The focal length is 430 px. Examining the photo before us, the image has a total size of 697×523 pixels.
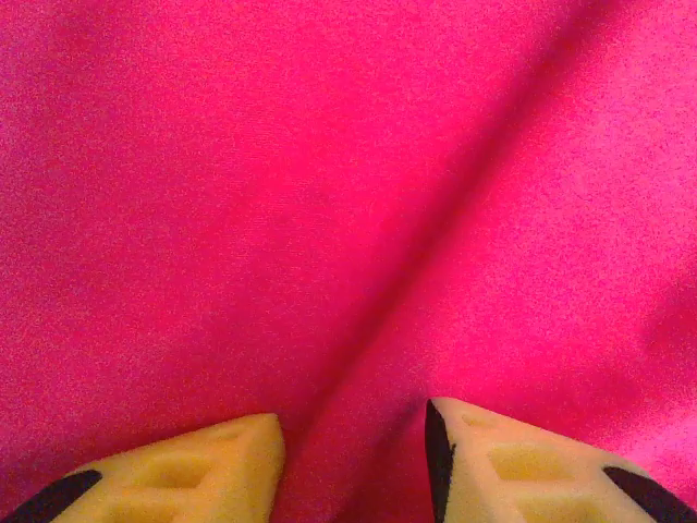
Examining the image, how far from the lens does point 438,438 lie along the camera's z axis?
0.267 ft

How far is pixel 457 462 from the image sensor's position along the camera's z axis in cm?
6.8

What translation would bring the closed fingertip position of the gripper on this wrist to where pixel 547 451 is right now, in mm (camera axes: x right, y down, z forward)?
(32, -4, -25)

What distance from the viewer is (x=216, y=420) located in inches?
3.20

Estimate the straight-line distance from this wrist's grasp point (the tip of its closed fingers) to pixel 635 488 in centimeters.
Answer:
5.3

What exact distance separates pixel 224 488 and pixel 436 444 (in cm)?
4.1

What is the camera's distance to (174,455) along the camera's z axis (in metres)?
0.071

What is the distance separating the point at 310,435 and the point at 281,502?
1.5 cm

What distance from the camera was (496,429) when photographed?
7.6 cm

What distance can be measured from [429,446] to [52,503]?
6.5 centimetres

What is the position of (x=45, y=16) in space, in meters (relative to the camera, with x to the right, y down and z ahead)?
(-0.043, -0.036, 0.062)

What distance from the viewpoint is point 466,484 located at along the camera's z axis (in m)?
0.064

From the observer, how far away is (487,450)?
69 millimetres

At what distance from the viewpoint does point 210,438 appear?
0.076m

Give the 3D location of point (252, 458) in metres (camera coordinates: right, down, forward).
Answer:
(-0.016, 0.034, 0.074)

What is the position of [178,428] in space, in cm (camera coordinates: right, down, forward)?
(-3.1, 3.1, 8.0)

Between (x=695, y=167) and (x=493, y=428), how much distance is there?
83mm

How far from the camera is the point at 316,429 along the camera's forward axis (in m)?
0.090
